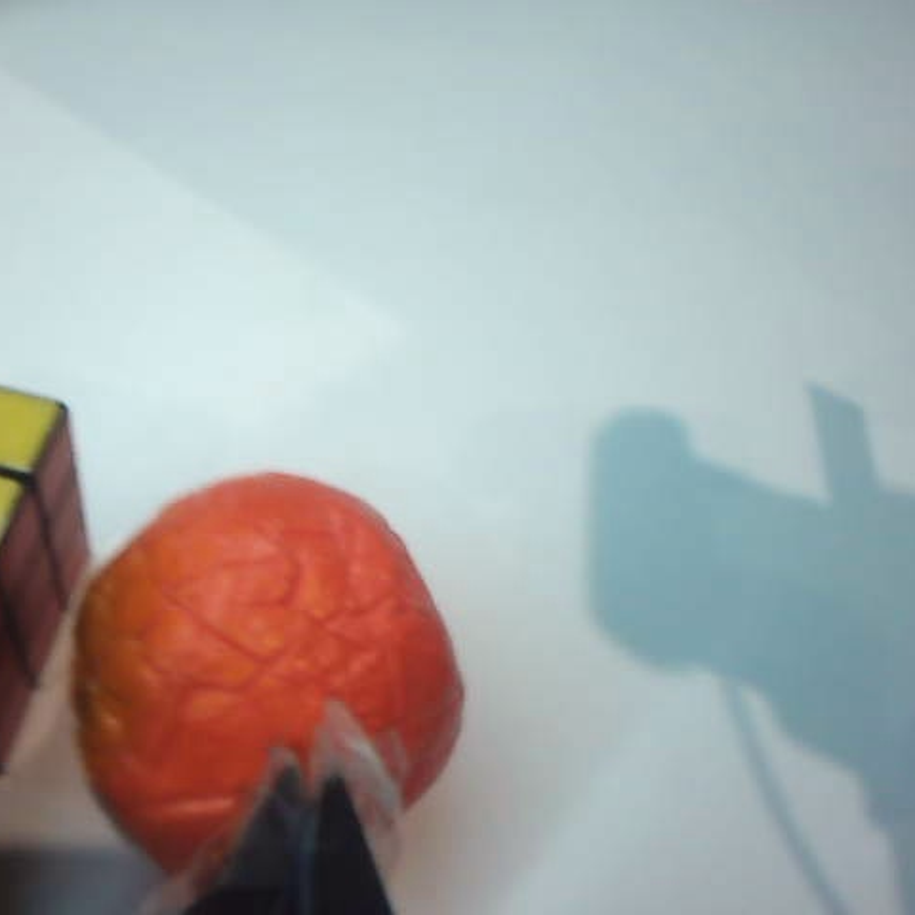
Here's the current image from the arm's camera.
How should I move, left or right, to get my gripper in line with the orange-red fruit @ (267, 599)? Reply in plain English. Left, judging by the image.
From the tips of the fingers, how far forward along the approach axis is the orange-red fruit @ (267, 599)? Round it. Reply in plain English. I'd say 4 centimetres.
